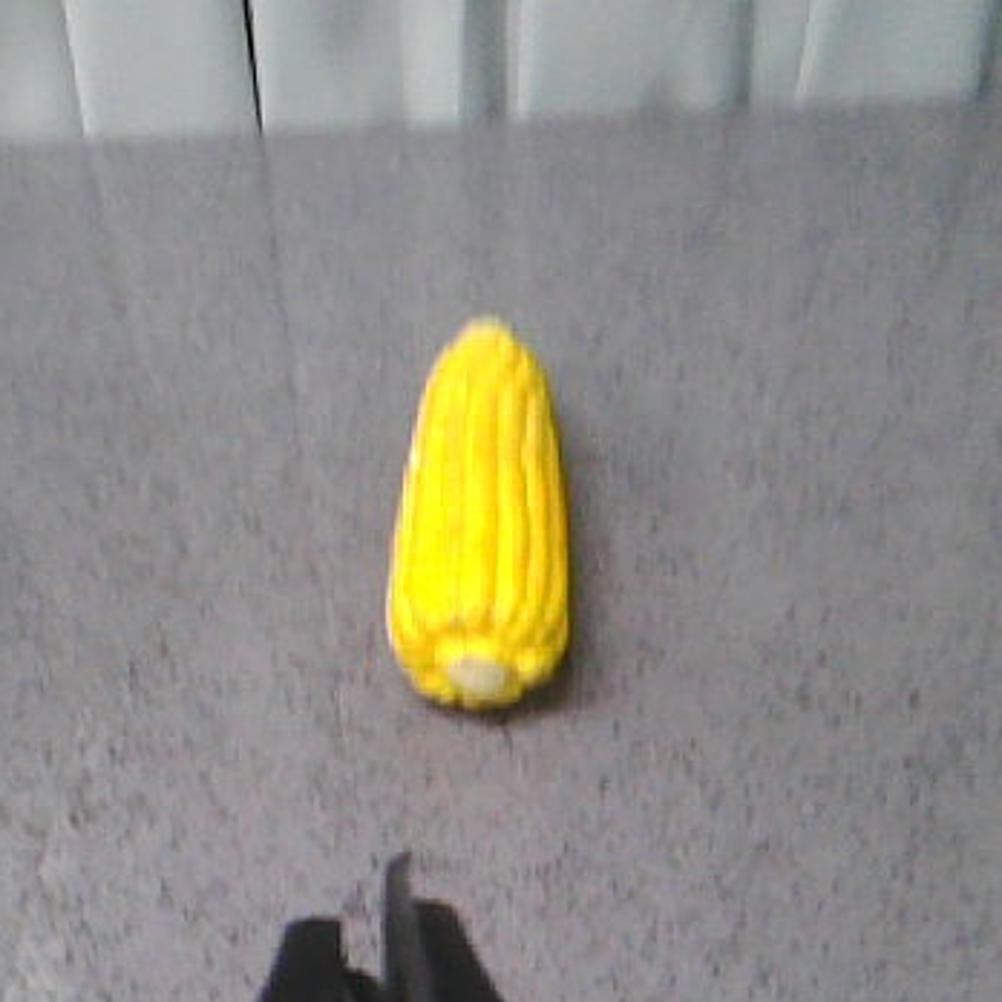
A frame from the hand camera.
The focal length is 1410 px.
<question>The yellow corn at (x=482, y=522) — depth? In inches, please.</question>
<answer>About 15.7 in.</answer>
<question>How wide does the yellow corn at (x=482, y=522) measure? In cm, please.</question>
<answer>About 4.9 cm.</answer>
